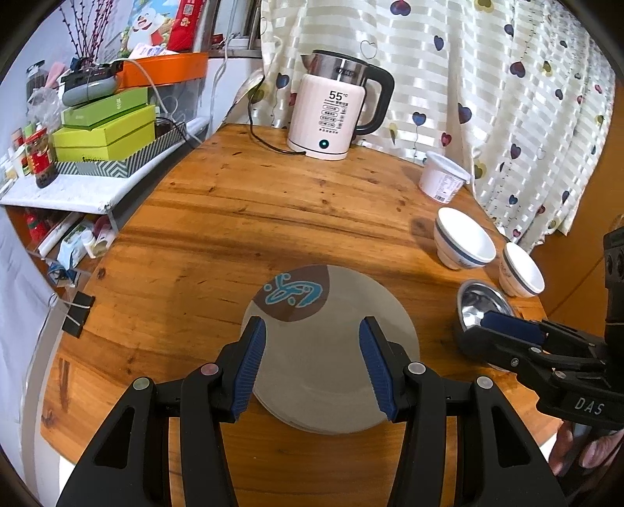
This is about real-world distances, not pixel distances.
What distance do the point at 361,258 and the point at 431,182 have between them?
1.034 feet

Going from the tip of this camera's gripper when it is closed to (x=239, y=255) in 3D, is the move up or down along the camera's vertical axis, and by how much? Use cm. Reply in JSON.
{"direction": "up", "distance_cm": 4.2}

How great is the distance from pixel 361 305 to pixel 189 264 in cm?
18.1

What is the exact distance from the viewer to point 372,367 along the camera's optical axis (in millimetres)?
90

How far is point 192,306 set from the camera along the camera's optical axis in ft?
0.671

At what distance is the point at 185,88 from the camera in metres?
0.451

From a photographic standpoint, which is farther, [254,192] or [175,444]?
[254,192]

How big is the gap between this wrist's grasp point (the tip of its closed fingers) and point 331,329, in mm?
71

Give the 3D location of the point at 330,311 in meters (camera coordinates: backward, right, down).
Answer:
(-0.207, 0.018, 0.044)

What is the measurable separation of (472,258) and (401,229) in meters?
0.130

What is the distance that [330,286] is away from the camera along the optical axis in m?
0.219

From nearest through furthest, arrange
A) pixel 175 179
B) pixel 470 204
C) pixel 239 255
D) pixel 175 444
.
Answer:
pixel 175 444, pixel 239 255, pixel 175 179, pixel 470 204

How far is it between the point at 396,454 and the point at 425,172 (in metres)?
0.527

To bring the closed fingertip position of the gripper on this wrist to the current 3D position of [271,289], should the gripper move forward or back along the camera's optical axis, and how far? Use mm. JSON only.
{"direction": "forward", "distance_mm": 68}

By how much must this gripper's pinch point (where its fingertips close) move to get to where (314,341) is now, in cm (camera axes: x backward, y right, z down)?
(-5.4, 0.4, 2.8)

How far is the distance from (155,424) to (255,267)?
20.6 centimetres

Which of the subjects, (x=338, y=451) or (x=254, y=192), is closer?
(x=338, y=451)

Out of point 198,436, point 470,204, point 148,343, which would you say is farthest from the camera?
point 470,204

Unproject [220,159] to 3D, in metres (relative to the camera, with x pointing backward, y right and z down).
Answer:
(-0.399, -0.169, -0.192)

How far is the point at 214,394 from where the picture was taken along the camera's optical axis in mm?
67

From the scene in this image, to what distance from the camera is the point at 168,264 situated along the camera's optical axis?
22.8cm

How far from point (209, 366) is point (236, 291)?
0.153 metres

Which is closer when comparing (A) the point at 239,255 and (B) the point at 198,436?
(B) the point at 198,436

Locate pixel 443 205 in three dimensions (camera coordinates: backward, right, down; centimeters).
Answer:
(-47.8, 30.5, -12.9)

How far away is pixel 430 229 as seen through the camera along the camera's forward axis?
0.387m

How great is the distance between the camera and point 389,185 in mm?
469

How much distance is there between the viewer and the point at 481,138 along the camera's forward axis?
19.72 inches
